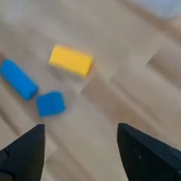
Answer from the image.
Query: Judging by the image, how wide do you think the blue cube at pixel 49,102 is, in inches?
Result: 1.6
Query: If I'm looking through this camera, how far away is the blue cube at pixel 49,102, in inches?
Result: 11.4
